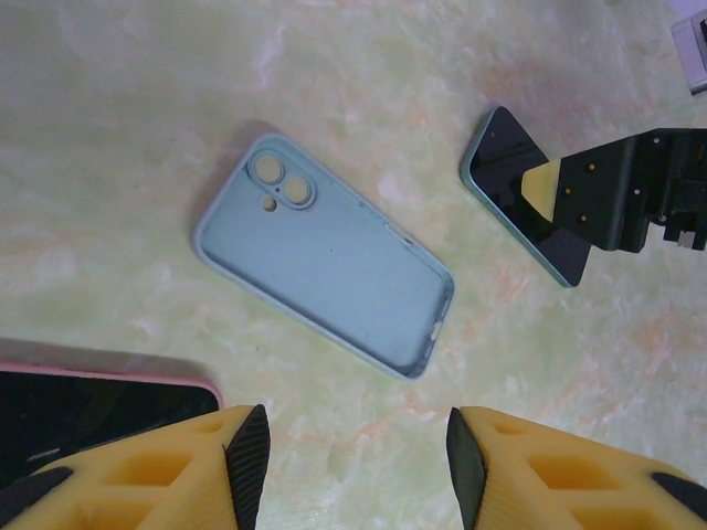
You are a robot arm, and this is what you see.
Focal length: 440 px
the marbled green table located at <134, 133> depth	19.1 cm.
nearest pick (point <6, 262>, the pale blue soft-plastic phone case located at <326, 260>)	Point <6, 262>.
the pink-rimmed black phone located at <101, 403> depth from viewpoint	16.6 cm.
